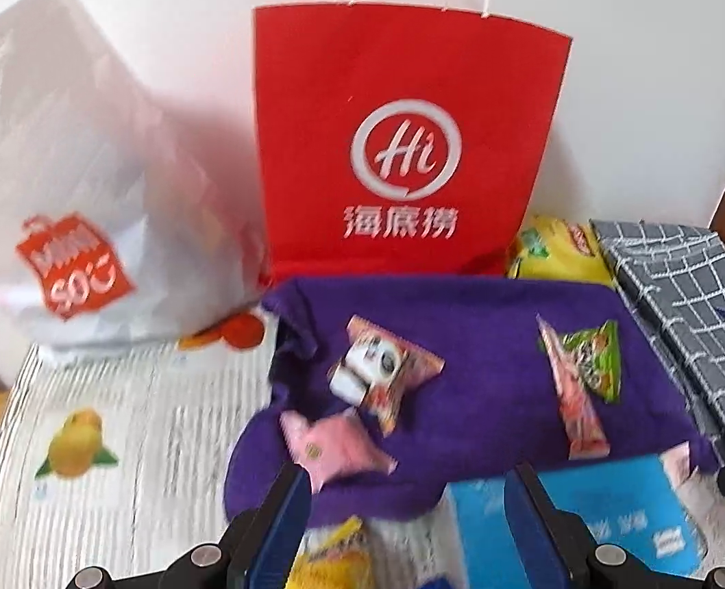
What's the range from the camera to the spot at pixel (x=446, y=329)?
37 centimetres.
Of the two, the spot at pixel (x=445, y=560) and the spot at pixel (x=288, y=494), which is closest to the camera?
The spot at pixel (x=288, y=494).
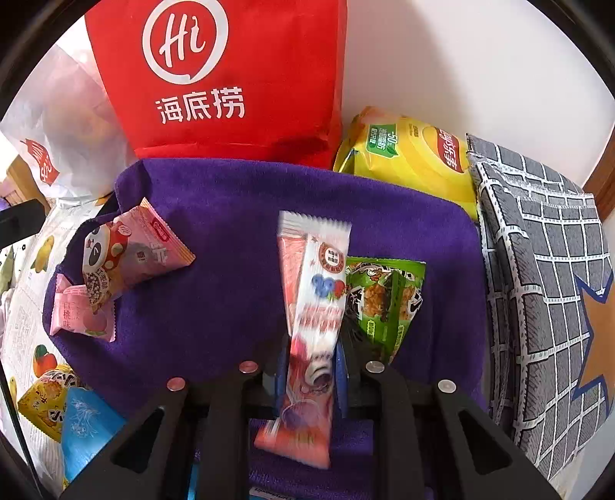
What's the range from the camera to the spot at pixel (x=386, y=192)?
17 centimetres.
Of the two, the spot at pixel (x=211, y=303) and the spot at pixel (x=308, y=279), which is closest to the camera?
The spot at pixel (x=308, y=279).
